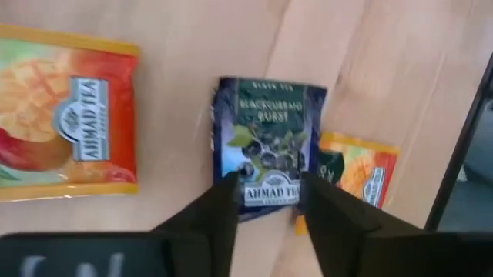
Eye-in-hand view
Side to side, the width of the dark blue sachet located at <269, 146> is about 5.6 cm.
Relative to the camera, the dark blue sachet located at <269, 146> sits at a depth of 12.3 cm.
